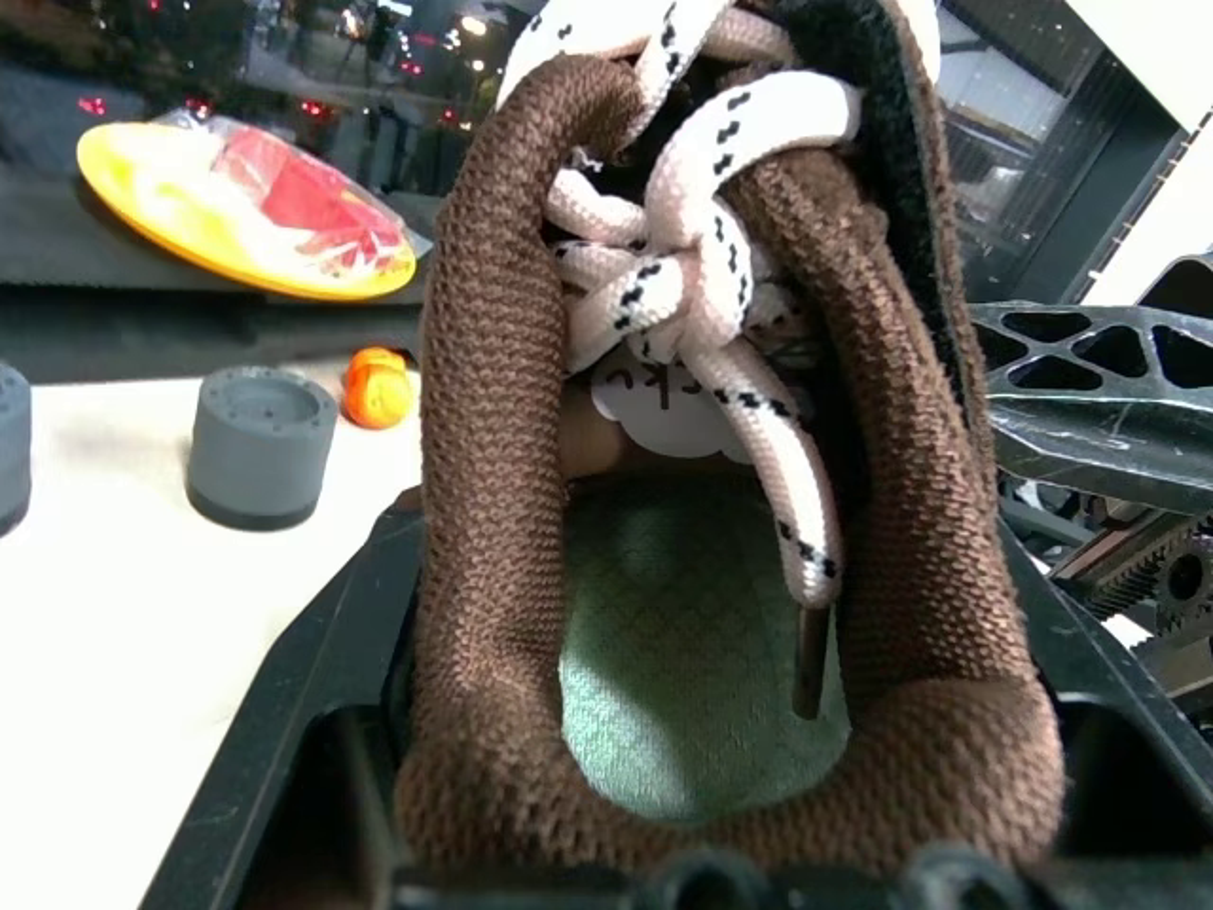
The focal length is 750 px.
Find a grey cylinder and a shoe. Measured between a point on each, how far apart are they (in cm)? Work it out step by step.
Grey cylinder: pixel (262, 421), depth ≈ 33.6 cm
Shoe: pixel (637, 567), depth ≈ 9.3 cm
Offset across the image ≈ 16.2 cm
Depth offset = 33.6 − 9.3 = 24.3 cm
Distance = √(offset across the image² + depth offset²) = √(16.2² + 24.3²) = 29.2 cm
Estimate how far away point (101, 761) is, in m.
0.228
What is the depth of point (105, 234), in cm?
36.0
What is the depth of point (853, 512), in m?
0.062
